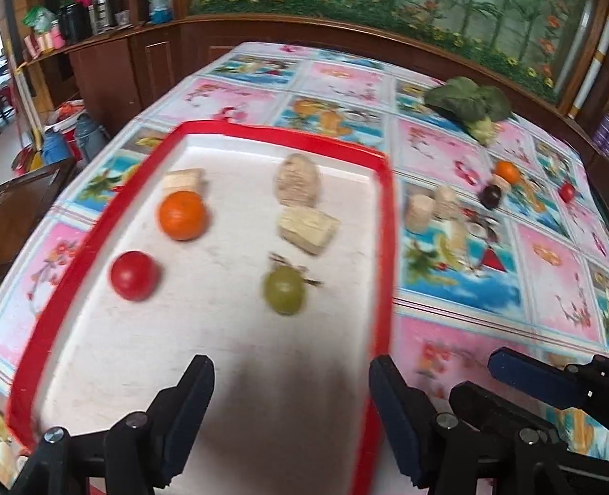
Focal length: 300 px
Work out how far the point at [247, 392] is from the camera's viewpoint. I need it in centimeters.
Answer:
14.5 centimeters from the camera.
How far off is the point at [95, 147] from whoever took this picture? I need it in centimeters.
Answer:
Roughly 118.0 centimeters.
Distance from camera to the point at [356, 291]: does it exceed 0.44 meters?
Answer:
no
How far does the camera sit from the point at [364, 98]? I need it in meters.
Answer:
I'd say 0.396 meters.
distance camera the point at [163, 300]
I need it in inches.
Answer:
6.8 inches or so.
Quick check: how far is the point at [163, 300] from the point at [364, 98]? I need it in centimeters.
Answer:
The distance is about 37.8 centimeters.
